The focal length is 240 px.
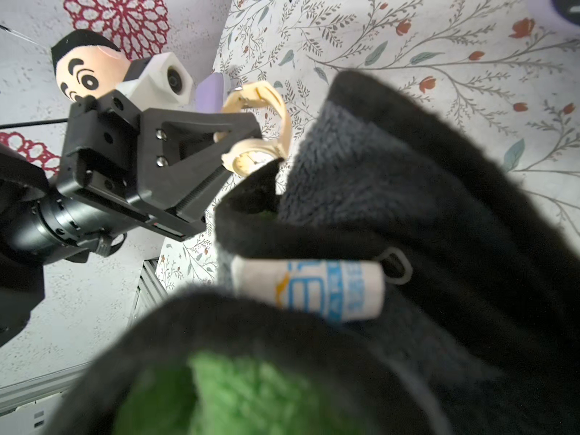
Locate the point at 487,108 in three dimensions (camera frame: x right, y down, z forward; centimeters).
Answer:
(17.8, -9.2, 22.6)

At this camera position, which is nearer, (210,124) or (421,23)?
(210,124)

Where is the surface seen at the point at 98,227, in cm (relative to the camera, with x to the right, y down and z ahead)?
(-13.4, 0.6, 16.4)

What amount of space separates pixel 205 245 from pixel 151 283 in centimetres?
25.2

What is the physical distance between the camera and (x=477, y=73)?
232 millimetres

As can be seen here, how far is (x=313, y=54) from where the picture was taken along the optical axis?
352 millimetres

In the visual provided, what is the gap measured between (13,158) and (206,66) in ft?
1.745

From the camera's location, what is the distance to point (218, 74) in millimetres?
440

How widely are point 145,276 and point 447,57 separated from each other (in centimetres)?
73.3

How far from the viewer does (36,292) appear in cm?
17.4

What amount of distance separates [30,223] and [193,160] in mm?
120

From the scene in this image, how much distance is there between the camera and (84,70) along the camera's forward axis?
345 mm

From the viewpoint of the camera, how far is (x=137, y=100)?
183 millimetres

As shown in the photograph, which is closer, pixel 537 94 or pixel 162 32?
pixel 537 94

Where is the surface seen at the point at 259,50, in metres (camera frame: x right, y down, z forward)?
(-0.054, -0.276, 0.425)

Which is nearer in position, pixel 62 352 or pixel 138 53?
pixel 138 53

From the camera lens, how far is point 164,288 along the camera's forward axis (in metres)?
0.570

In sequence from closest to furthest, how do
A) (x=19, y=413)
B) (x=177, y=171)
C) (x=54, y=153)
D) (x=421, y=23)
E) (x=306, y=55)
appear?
(x=177, y=171), (x=421, y=23), (x=306, y=55), (x=54, y=153), (x=19, y=413)

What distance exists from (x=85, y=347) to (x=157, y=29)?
28.97 inches

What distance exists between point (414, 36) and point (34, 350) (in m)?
0.901

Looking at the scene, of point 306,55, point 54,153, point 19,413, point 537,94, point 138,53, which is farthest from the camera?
point 19,413

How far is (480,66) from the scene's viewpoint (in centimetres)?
23.1

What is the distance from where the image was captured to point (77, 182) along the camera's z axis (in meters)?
0.121
